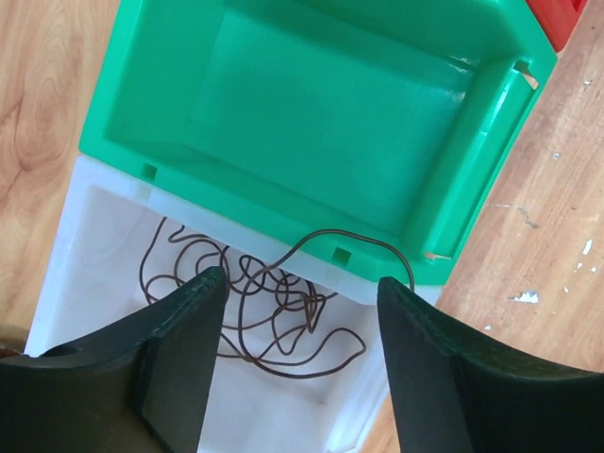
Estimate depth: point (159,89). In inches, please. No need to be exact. 8 inches
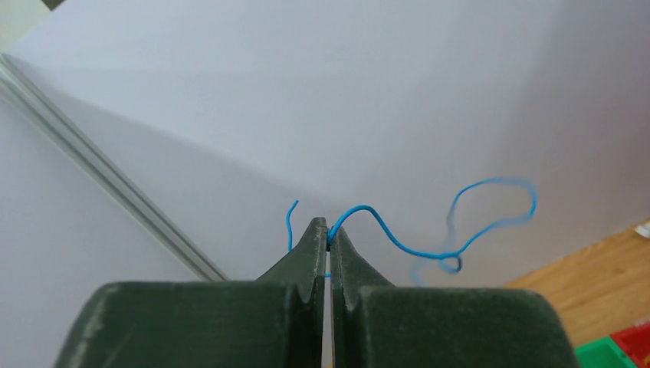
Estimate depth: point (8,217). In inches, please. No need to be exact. 24 inches
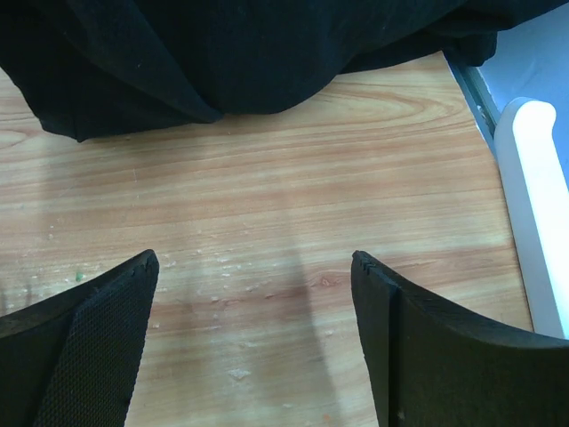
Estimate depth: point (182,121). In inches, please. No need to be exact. 8 inches
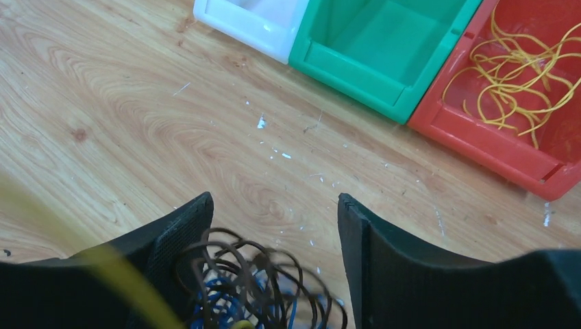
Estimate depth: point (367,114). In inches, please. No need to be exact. 11 inches
